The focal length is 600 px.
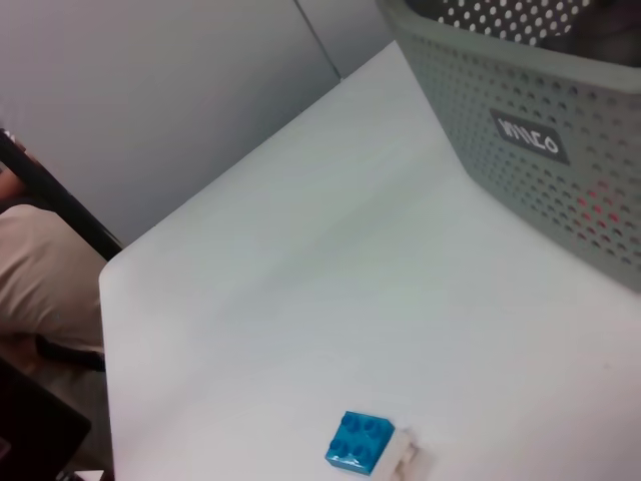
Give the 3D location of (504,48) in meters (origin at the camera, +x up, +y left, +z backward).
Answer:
(0.084, -0.077, -0.265)

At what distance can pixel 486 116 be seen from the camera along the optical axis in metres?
0.337

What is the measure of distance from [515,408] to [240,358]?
0.224 metres

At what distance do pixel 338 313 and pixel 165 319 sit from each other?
202 mm

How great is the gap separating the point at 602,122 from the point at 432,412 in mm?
185

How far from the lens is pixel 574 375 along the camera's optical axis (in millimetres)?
319

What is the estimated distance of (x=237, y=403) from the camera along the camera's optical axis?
0.439 metres

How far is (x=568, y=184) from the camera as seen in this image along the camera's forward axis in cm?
30.2

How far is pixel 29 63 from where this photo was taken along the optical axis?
71.6cm

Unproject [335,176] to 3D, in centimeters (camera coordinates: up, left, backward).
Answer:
(6.4, -0.8, -58.7)

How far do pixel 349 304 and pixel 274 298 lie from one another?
0.264 ft

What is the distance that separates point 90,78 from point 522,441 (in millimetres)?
654

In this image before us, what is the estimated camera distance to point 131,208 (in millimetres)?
847

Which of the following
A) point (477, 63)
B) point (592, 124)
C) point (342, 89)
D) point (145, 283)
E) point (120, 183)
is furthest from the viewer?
point (120, 183)

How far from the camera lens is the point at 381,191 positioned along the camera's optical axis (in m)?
0.527

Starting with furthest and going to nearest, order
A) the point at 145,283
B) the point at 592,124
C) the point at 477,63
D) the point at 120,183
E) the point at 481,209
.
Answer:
the point at 120,183 > the point at 145,283 > the point at 481,209 > the point at 477,63 > the point at 592,124

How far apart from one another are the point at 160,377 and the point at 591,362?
34.1 centimetres

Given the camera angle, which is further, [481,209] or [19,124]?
[19,124]

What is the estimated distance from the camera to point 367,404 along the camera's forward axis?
376mm

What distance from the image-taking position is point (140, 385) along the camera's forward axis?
519mm

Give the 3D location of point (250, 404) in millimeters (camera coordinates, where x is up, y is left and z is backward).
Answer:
(-114, 54, -432)

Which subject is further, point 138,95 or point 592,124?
point 138,95

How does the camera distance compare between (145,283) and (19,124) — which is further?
(19,124)
